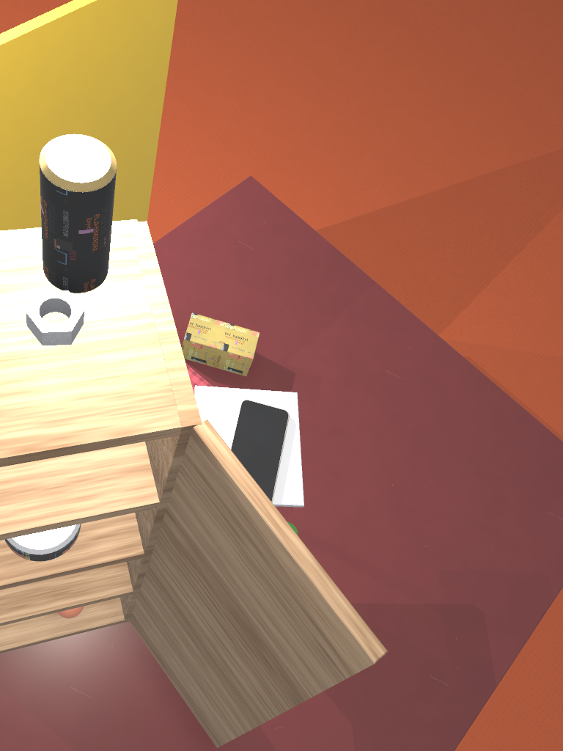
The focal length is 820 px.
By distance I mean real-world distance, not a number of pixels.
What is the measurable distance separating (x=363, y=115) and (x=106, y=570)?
2.40 m

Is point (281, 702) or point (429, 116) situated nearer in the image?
point (281, 702)

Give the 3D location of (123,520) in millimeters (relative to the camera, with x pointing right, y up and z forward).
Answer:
(-183, -168, 946)

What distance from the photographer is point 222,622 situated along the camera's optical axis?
33.20 inches

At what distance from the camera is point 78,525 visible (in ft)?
2.94

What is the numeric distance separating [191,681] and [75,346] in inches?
24.66

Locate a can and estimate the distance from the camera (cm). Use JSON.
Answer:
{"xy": [76, 211], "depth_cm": 58.2}

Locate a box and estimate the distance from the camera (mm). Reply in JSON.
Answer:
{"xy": [219, 345], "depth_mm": 1438}

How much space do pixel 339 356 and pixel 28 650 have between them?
75.1 cm

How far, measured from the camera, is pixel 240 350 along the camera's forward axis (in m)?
1.44

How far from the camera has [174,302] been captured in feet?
5.04

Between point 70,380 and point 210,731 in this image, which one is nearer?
point 70,380

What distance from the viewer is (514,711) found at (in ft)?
6.92

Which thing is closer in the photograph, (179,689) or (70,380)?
(70,380)

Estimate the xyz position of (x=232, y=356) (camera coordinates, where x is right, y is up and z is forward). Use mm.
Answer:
(-88, 34, 1444)

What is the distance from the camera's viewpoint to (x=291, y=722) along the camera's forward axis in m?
1.23

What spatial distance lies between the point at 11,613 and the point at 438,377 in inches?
35.83

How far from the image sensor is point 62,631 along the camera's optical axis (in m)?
1.20

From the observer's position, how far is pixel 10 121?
1.45 m
